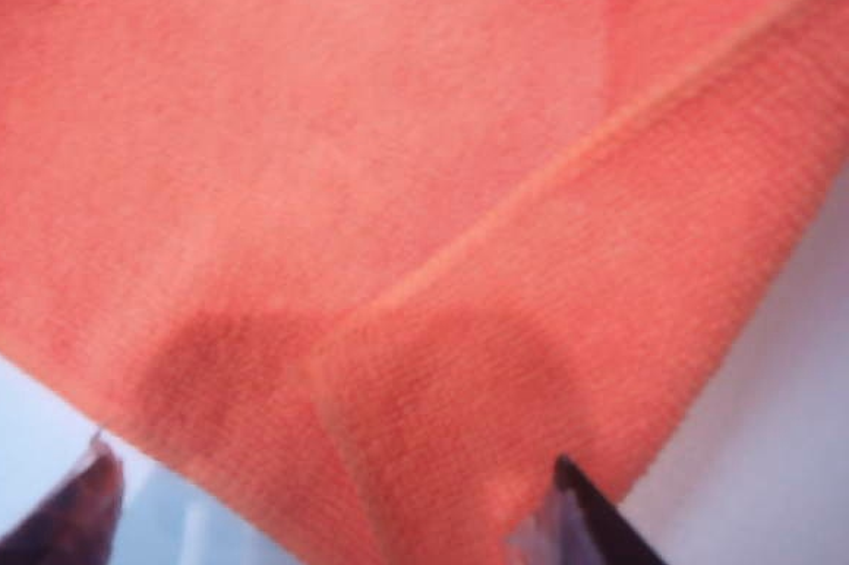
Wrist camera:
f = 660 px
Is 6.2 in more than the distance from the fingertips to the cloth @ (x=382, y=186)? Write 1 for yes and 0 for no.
1
